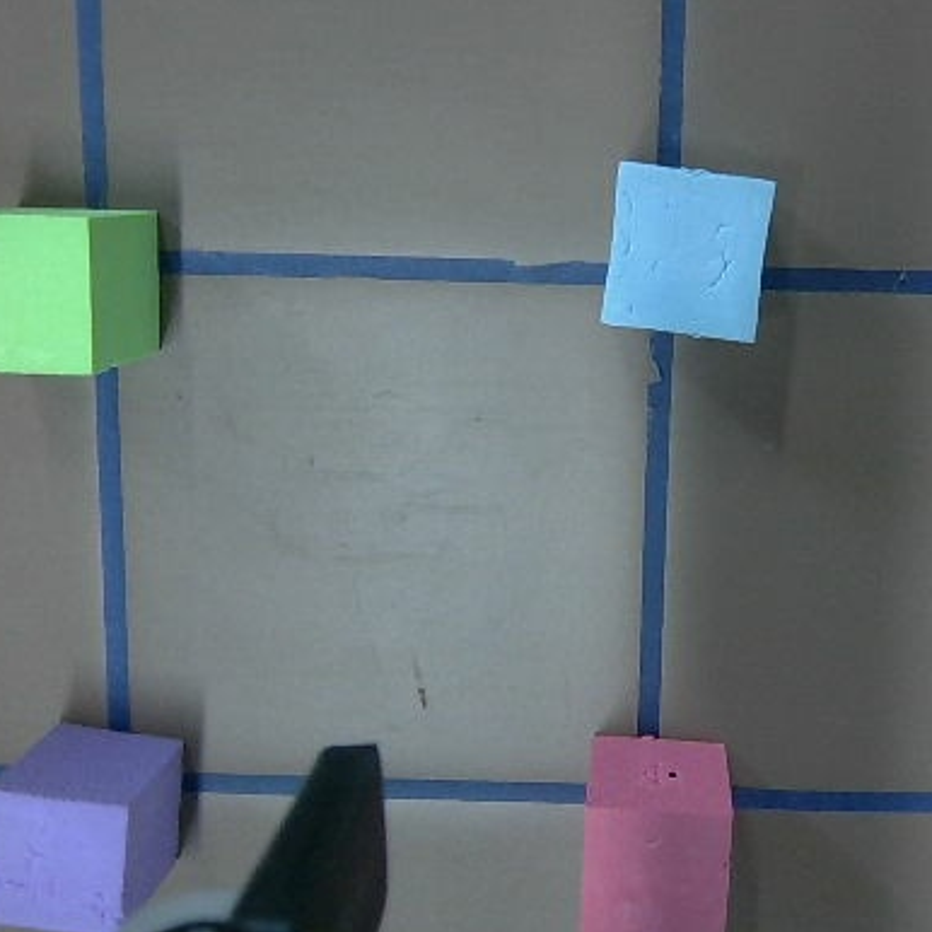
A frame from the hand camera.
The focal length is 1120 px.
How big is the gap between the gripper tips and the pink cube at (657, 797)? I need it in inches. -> 12.7 in.
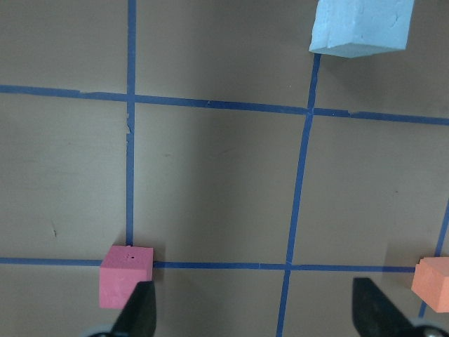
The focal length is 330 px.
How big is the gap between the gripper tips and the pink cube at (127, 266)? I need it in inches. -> 11.9 in.
